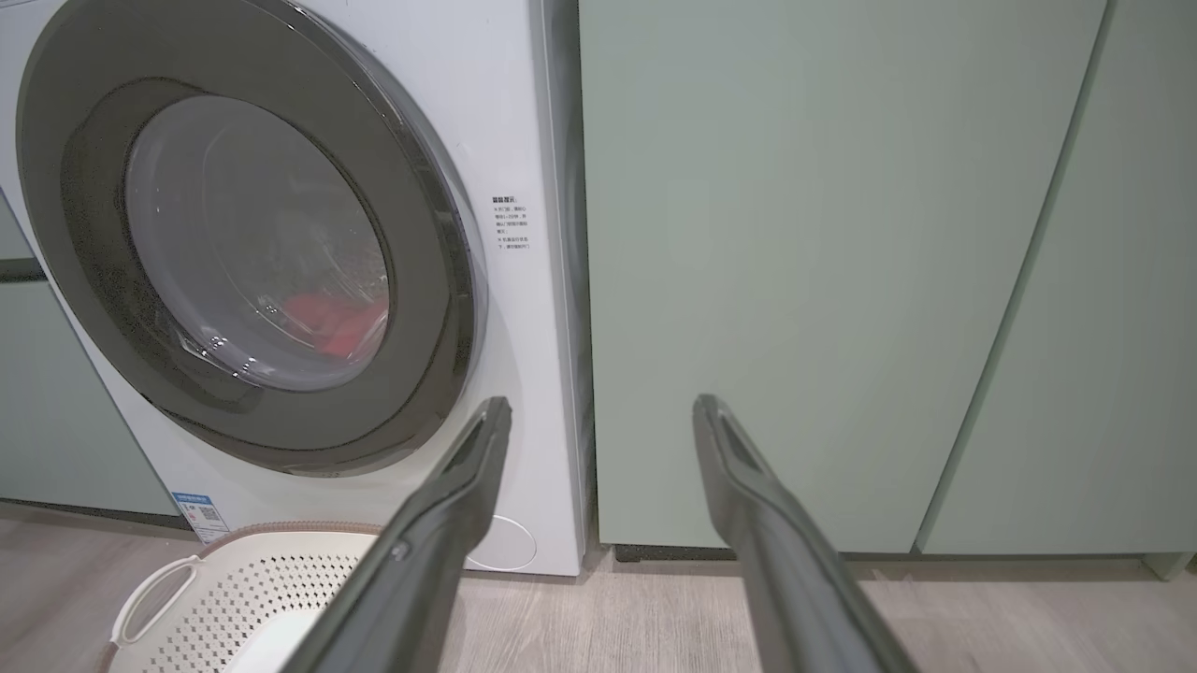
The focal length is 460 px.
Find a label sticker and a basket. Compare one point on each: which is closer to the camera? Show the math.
Label sticker: at (509, 208), depth ≈ 42.6 cm
Basket: at (267, 573), depth ≈ 62.2 cm
Depths: 42.6 < 62.2
Answer: label sticker
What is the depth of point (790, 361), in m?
0.50
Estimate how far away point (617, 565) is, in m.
0.72
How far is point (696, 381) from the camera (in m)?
0.52
